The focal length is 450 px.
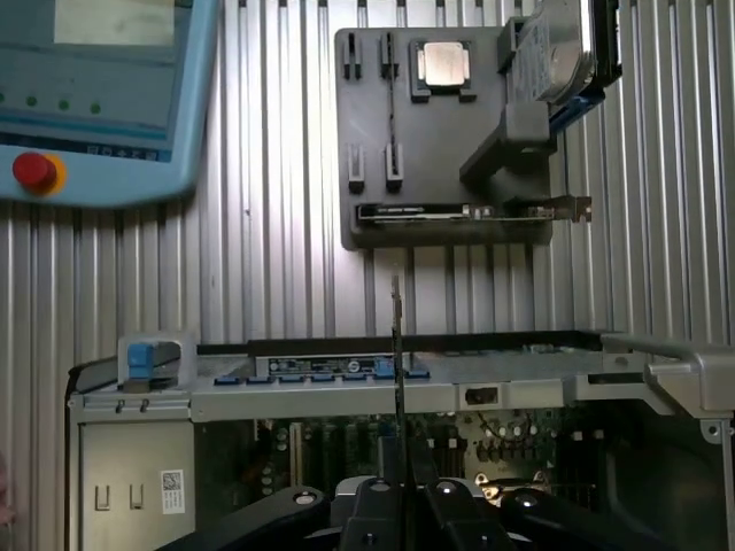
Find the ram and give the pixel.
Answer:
(395, 343)

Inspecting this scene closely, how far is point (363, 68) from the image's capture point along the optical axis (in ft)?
1.45

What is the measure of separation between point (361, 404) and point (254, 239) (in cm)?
23.1

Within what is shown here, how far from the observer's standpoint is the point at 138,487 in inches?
10.34

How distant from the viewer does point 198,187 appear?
43.6 centimetres

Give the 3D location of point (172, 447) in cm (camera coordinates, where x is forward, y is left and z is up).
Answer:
(26.5, 11.4, -9.8)

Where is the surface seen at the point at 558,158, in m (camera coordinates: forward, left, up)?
(0.452, -0.193, 0.123)

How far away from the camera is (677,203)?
1.491 feet

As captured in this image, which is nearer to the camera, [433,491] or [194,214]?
[433,491]

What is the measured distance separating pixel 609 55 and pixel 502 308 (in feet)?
0.75

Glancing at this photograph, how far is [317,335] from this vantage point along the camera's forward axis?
433mm

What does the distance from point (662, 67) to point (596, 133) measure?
10.0 cm

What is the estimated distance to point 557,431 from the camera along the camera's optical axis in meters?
0.42

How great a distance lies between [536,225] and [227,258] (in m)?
0.30

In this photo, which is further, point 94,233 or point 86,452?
point 94,233

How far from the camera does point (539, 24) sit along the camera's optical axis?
37.3cm

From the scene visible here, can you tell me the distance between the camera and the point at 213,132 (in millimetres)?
437

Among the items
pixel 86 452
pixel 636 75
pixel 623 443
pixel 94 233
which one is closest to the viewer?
pixel 86 452
